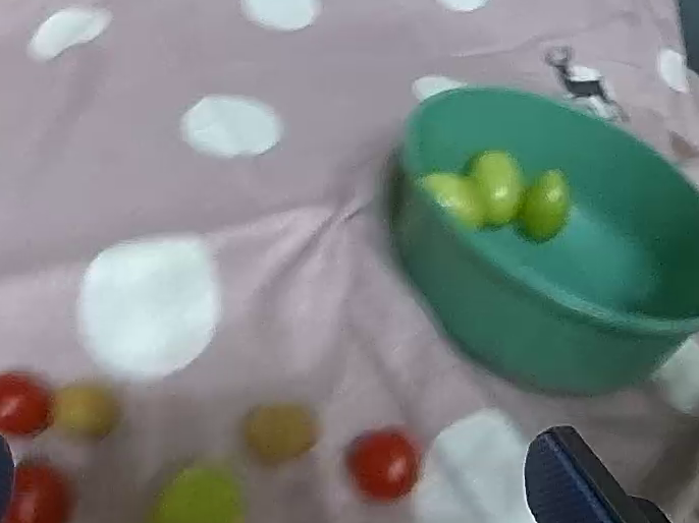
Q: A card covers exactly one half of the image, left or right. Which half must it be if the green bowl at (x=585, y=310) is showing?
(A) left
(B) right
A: (A) left
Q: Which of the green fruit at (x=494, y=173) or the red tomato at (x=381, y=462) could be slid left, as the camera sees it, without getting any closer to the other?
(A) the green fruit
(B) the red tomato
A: (B) the red tomato
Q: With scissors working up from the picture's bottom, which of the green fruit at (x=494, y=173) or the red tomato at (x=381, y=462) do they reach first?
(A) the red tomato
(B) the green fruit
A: (A) the red tomato
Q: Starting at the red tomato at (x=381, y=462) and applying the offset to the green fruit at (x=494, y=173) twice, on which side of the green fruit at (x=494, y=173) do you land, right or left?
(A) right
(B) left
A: (A) right
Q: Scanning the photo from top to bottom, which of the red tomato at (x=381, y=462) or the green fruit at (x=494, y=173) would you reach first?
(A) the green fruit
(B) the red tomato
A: (A) the green fruit
